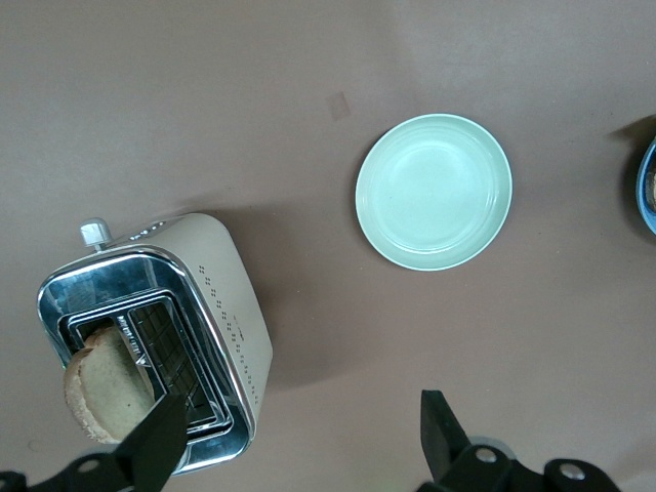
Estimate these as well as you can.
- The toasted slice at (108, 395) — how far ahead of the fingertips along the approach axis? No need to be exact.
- Still 7 inches.
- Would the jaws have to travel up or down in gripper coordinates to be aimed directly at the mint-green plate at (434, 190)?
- For pointing at the mint-green plate at (434, 190), the required vertical shift in the end effector's frame is up.
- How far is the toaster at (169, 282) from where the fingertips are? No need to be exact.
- The fingertips are 9 inches from the toaster at (169, 282).
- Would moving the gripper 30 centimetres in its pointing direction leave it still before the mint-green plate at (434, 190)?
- Yep.
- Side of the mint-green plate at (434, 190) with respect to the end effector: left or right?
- Going by the photo, right.
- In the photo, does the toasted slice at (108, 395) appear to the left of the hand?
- Yep.
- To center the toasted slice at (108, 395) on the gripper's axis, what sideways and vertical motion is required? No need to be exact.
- In the tool frame, pointing the fingers straight at the toasted slice at (108, 395) calls for a shift of 8 inches left and 3 inches down.
